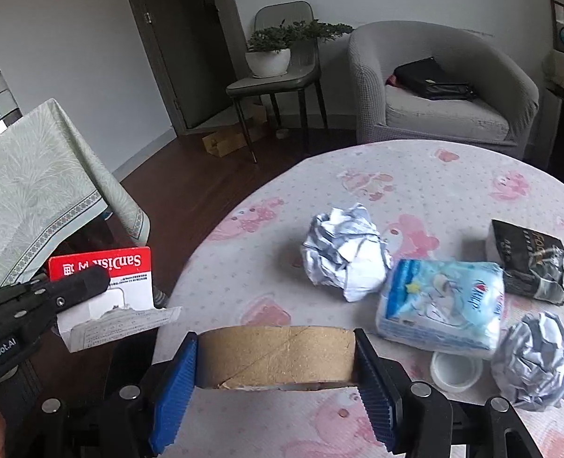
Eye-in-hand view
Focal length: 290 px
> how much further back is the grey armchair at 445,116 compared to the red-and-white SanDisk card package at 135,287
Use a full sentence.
Depth-wise, the grey armchair at 445,116 exceeds the red-and-white SanDisk card package at 135,287 by 65 centimetres.
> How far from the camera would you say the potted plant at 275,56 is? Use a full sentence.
The potted plant at 275,56 lies at roughly 118 centimetres from the camera.
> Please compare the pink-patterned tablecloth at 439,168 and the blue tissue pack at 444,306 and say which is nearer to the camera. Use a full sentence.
For the pink-patterned tablecloth at 439,168 versus the blue tissue pack at 444,306, closer to the camera is the blue tissue pack.
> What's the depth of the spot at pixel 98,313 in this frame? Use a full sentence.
The estimated depth of the spot at pixel 98,313 from the camera is 14 centimetres.
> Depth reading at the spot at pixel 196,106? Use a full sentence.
The z-distance from the camera to the spot at pixel 196,106 is 229 centimetres.
